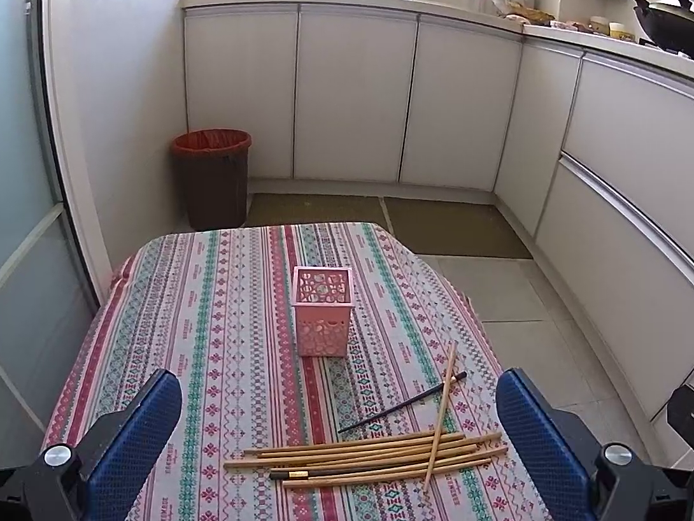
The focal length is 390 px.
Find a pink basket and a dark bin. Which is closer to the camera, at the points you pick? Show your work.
Pink basket: at (321, 290), depth ≈ 53.7 cm
Dark bin: at (211, 160), depth ≈ 110.3 cm
Depths: 53.7 < 110.3
Answer: pink basket
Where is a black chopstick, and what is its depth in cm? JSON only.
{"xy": [459, 376], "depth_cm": 50.4}
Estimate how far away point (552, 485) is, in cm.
7.1
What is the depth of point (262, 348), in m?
0.531
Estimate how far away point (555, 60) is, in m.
0.971
